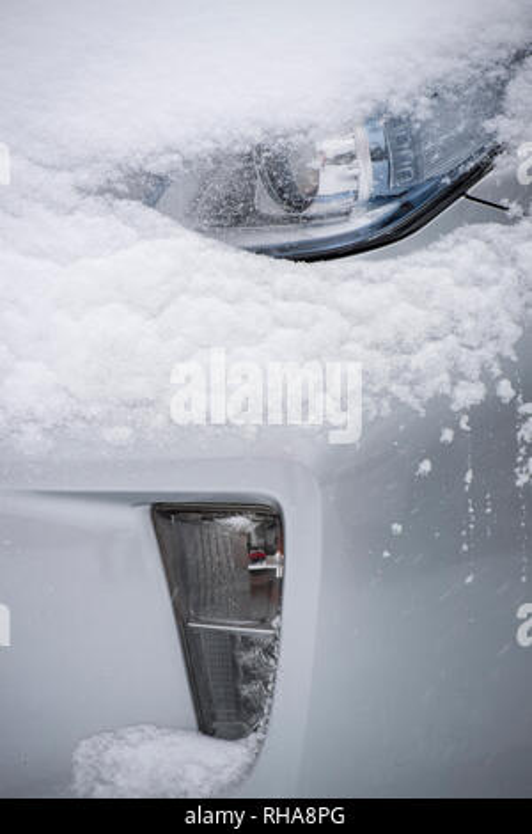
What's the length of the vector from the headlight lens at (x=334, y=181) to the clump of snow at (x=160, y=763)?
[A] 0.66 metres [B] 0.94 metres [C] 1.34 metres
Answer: [A]
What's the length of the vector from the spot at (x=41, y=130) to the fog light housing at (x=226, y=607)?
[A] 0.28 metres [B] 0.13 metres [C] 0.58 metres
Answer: [C]
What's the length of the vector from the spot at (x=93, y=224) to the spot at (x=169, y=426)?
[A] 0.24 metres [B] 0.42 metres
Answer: [A]
